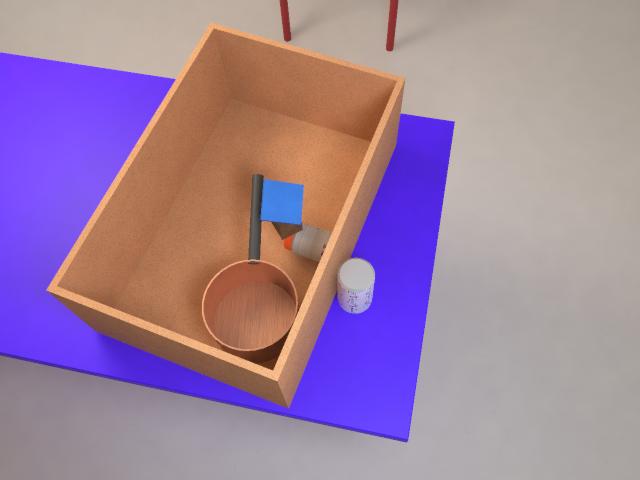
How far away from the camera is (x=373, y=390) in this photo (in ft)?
3.678

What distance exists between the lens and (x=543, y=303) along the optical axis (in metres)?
1.841

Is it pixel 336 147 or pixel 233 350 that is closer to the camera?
pixel 233 350

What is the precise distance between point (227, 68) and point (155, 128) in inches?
10.53

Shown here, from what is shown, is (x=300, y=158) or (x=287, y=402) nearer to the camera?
(x=287, y=402)

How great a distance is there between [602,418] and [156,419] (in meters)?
1.225

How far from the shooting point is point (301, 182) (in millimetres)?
1309

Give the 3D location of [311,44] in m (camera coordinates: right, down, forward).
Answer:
(-0.031, -0.722, 2.298)

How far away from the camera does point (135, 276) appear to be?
4.030 feet

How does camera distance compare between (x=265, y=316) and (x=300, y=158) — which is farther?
(x=300, y=158)

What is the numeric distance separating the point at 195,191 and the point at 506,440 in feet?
3.496

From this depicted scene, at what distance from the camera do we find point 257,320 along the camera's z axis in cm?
117.7

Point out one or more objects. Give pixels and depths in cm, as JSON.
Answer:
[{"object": "jar", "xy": [308, 242], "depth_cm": 118.3}, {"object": "can", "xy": [355, 285], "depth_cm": 107.9}]

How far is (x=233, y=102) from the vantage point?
1.405 m

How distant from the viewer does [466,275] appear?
6.189 ft

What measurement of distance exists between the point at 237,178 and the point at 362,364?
0.473 meters

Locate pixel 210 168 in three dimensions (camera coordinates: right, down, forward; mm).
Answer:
(-234, -153, 1331)

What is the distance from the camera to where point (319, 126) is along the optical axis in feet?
4.493
